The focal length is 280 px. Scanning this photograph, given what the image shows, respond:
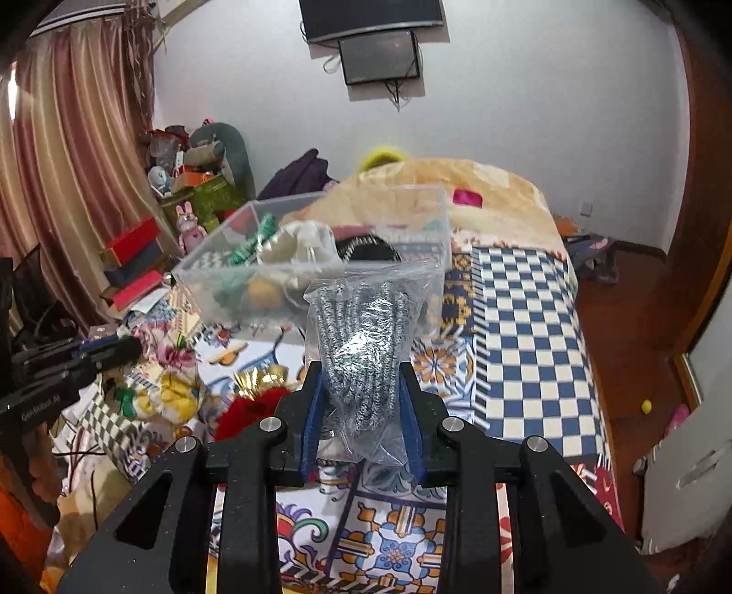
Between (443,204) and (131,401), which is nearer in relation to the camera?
(131,401)

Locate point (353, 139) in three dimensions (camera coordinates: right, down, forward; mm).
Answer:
(-25, -944, 1434)

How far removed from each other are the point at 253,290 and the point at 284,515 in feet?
0.585

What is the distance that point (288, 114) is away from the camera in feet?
4.567

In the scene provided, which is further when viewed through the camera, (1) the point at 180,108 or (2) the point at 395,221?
(1) the point at 180,108

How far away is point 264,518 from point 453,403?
0.530 ft

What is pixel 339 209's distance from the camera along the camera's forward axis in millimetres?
329

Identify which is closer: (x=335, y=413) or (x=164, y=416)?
(x=335, y=413)

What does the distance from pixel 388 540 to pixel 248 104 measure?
200.9cm

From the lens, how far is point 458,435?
0.070 m

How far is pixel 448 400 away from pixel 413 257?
0.578ft

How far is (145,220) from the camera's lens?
0.975 m

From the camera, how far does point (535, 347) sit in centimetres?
19.5

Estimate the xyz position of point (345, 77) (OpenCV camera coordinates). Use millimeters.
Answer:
(-66, -1183, 1133)

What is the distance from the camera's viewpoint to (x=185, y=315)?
0.318 m

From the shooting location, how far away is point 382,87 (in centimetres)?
119.2

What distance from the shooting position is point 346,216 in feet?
1.092
